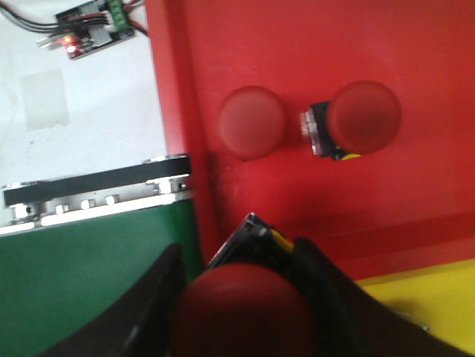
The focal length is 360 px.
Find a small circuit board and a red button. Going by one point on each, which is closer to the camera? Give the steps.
Small circuit board: at (82, 41), depth ≈ 26.4 cm
Red button: at (364, 117), depth ≈ 18.7 cm
Comparison: 18.7 < 26.4
Closer: red button
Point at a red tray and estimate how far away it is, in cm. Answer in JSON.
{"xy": [391, 210], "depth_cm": 26.0}
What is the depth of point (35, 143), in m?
0.265
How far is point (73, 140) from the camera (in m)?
0.265
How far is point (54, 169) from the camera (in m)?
0.264
